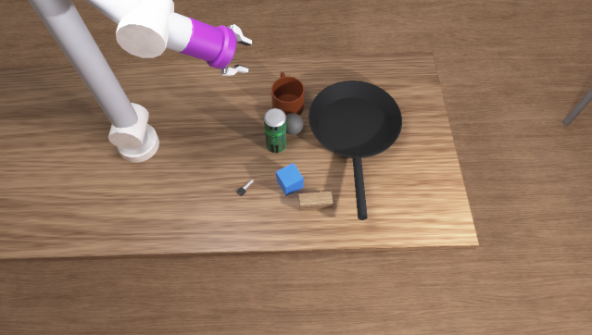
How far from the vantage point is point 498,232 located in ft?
6.127

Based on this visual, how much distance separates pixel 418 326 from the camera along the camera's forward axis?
170.6cm

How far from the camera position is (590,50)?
229.0cm

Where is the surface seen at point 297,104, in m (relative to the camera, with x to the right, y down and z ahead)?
(0.004, -0.165, 1.258)

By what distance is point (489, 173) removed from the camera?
1.985 meters

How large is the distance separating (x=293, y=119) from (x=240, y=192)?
0.754 ft

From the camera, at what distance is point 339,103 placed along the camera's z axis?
52.30 inches

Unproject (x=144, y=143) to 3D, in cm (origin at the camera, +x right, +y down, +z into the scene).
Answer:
(-38.9, -6.0, 122.3)

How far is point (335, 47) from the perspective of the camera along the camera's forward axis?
2.294m

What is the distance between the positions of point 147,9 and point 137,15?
0.066 ft

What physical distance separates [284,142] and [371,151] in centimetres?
22.5

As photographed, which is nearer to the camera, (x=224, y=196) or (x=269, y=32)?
(x=224, y=196)

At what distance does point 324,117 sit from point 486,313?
95.9cm

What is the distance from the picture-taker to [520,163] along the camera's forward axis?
6.587 ft

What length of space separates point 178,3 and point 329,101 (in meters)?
1.465

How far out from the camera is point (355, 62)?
1.401m

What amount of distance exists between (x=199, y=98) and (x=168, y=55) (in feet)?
3.441

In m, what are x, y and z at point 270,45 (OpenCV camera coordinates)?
(-0.120, -0.583, 2.298)

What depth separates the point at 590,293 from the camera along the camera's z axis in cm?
176.6
